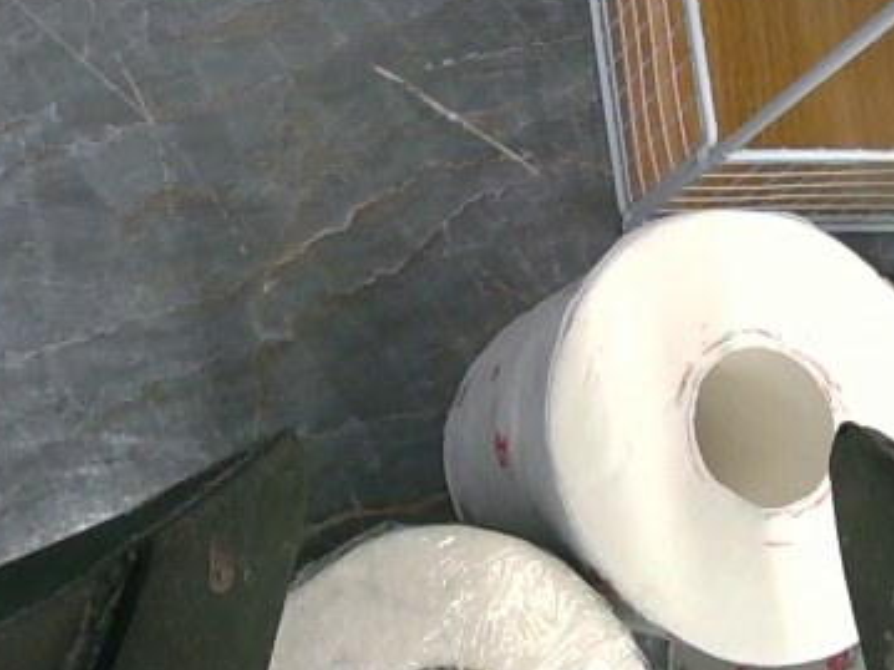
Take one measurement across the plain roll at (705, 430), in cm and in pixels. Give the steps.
Actual size ≈ 10.3 cm
Opposite edges: (610, 591), (823, 234)
Apparent size = √((823 − 610)² + (591 − 234)²) = 416 px
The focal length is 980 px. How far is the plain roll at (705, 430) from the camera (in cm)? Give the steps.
Distance = focal length × actual size / apparent size = 980 × 10.3 / 416 = 24.3 cm
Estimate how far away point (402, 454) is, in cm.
32.0
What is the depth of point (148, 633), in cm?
9.7
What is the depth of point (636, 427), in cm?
22.2
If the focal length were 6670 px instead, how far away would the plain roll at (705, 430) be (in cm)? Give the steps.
Distance = focal length × actual size / apparent size = 6670 × 10.3 / 416 = 165.1 cm
